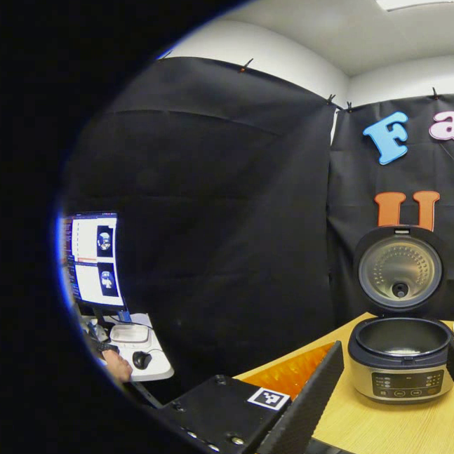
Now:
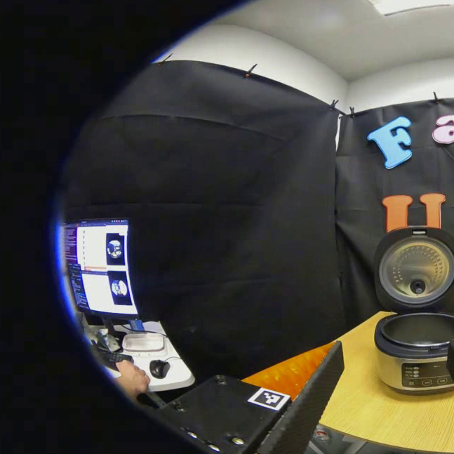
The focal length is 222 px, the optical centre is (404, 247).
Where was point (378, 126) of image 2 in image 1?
[374, 121]
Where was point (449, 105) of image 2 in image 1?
[448, 101]
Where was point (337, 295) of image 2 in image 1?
[326, 293]
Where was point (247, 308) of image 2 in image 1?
[233, 303]
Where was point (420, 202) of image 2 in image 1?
[413, 200]
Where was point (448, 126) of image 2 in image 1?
[446, 122]
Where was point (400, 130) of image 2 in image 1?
[396, 126]
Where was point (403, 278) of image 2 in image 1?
[385, 280]
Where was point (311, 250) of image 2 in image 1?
[300, 247]
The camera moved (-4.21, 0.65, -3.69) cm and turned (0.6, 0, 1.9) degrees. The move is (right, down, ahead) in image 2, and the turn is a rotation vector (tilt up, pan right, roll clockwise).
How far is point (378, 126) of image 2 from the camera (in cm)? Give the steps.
Same point in image 1: (374, 121)
Lens distortion: too large to triangulate
Depth by eye ~ 115.6 cm
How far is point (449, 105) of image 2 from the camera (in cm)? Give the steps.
Same point in image 1: (448, 101)
Lens distortion: too large to triangulate
Depth by eye ~ 104.8 cm
